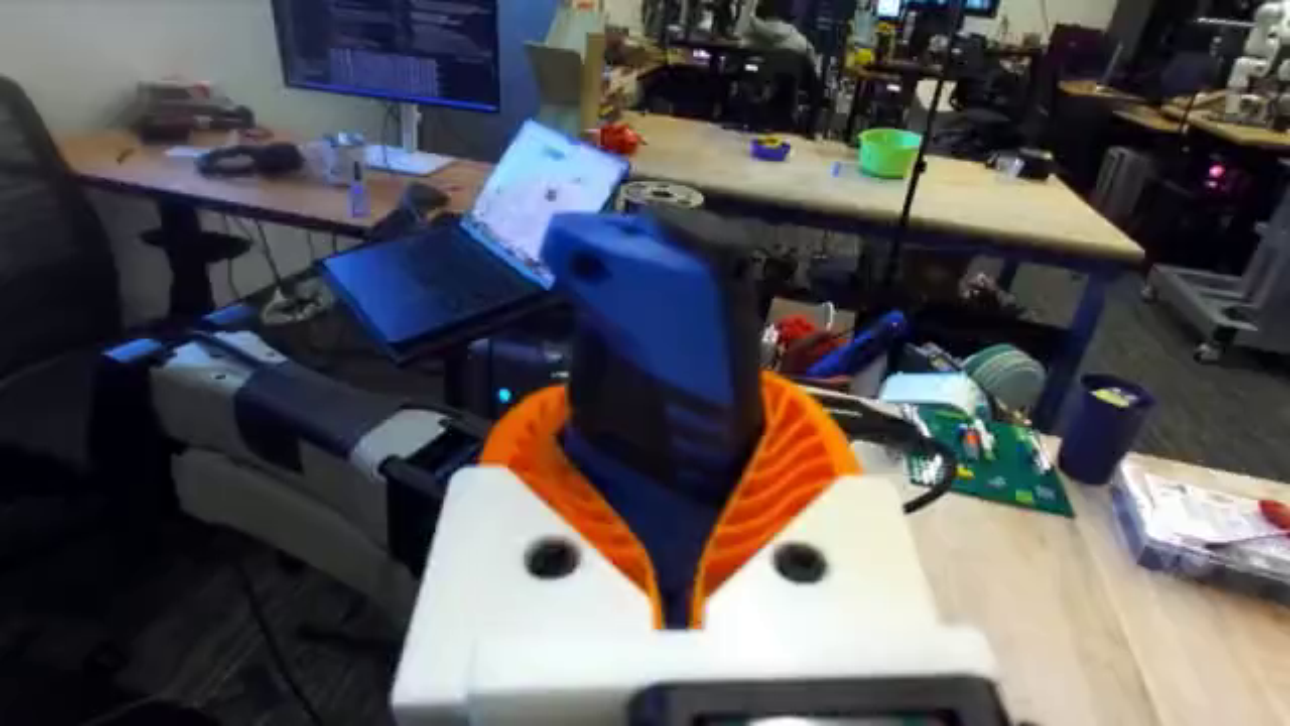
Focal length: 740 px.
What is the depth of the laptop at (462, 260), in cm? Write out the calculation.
Physical span ≈ 42.3 cm
Edge pixels: (366, 328), (616, 155)
Apparent span = √((616 − 366)² + (328 − 155)²) = 304 px
Depth = focal length × physical span ÷ apparent span = 740 × 42.3 ÷ 304 = 103.0 cm
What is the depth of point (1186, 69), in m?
5.195
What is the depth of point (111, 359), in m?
0.410
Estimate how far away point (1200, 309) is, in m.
3.376
